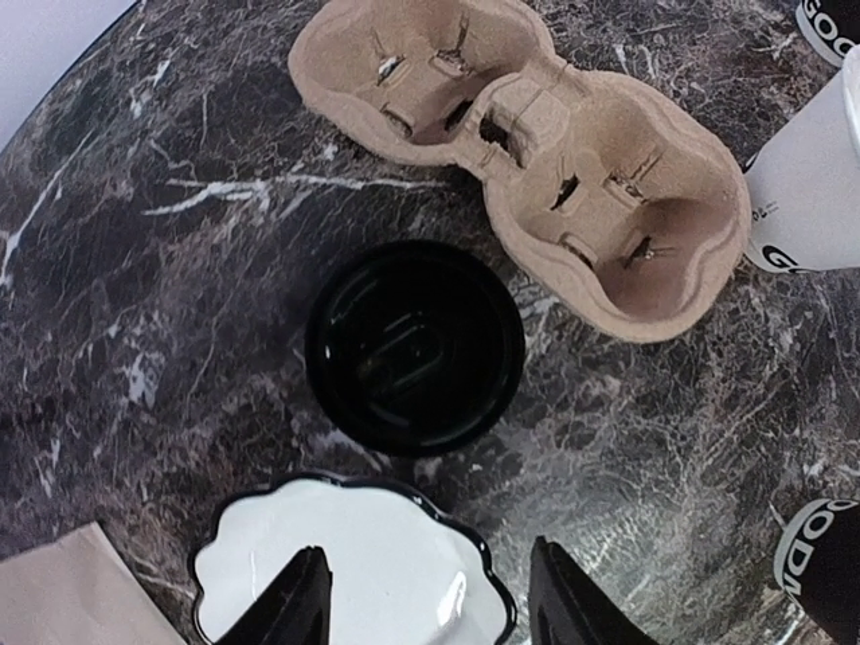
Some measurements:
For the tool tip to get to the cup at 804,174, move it 14.7 cm right, 8.8 cm up and 8.0 cm forward.
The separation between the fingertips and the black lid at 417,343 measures 11.9 cm.
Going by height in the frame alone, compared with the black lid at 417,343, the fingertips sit lower.
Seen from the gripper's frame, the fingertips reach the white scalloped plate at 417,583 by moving 0.4 cm left, 9.9 cm down and 6.2 cm forward.
